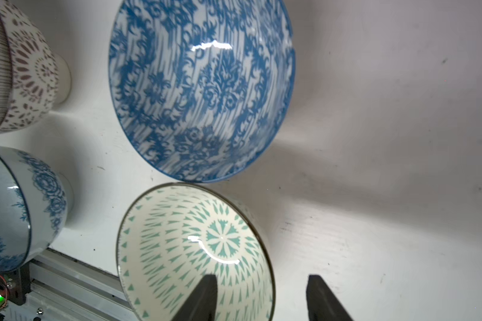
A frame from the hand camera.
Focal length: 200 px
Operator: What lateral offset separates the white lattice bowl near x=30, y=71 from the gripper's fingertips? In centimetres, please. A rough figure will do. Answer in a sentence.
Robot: The lateral move that lines the hand up with the white lattice bowl near x=30, y=71 is 17 cm left.
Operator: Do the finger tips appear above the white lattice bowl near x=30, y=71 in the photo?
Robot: No.
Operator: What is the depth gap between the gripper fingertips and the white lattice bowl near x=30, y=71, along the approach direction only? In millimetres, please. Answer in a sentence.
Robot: The fingertips would come level with the white lattice bowl near x=30, y=71 after a forward move of 103 mm.
